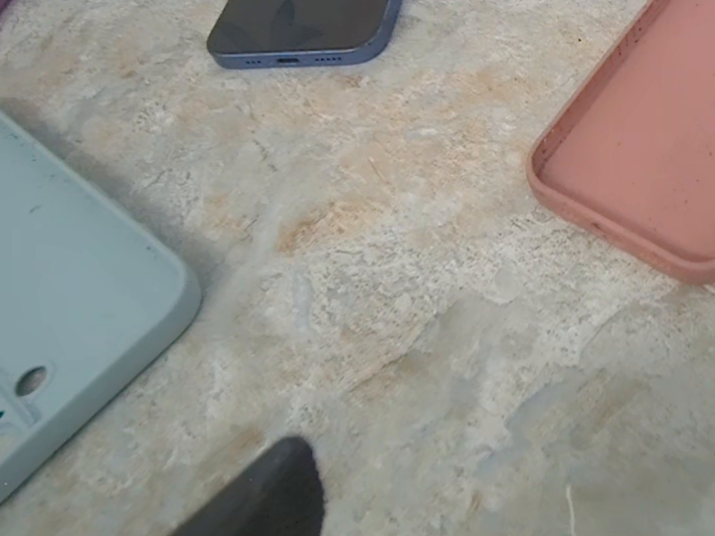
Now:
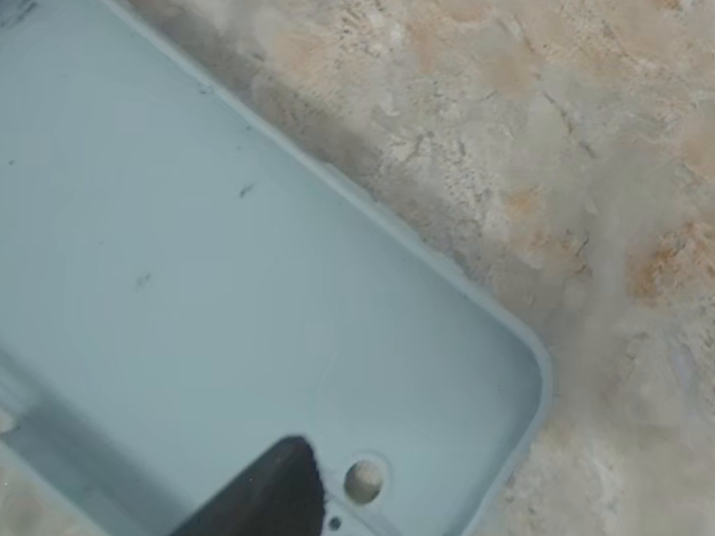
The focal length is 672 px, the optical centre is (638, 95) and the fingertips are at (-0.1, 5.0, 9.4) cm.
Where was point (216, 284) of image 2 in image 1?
out of view
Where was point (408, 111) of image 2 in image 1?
[160, 159]
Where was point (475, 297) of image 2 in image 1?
[156, 245]
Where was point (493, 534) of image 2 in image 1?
[116, 422]
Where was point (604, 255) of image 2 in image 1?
[264, 227]
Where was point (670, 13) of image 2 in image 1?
[351, 89]
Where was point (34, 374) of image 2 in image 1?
out of view
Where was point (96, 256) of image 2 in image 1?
out of view
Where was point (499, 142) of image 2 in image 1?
[214, 170]
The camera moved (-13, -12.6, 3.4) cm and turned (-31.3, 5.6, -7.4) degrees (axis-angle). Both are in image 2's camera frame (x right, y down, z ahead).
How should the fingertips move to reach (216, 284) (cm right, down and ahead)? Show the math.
In image 1: out of view, so can't triangulate
Estimated depth ≈ 14.7 cm
Right of the camera ≈ -9.2 cm
Down from the camera ≈ 3.9 cm
From the fingertips = (right, down, depth) − fingertips = (-9.2, 3.9, 14.7) − (-0.1, 5.0, 9.4) = (-9.1, -1.1, 5.3) cm
Between the fingers? no
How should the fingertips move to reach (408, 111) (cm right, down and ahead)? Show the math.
In image 1: (160, 159)
Lens distortion: small
Without the rotation = (160, 159) rotated by (31.3, -5.6, 7.4) degrees = (-6, -330)
Parallax in y = -330 − 111 = -441 px
Pixels from centre = -330 − 95 = -425 px
Depth = (focal length × move down − pixels from centre × move ahead) / parallax = (672 × (-12.6) − (-425) × 3.4) / (-441) = (-8467.2 − (-1445)) / (-441) = -7022.2 / (-441) = 15.9 cm
Right of the camera = (x − centre x) × depth / focal length = (408 − 638) × 15.9 / 672 = -5.4 cm
Down from the camera = (y − centre y) × depth / focal length = (111 − 95) × 15.9 / 672 = 0.4 cm
From the fingertips = (right, down, depth) − fingertips = (-5.4, 0.4, 15.9) − (-0.1, 5.0, 9.4) = (-5.3, -4.6, 6.5) cm
Between the fingers? no
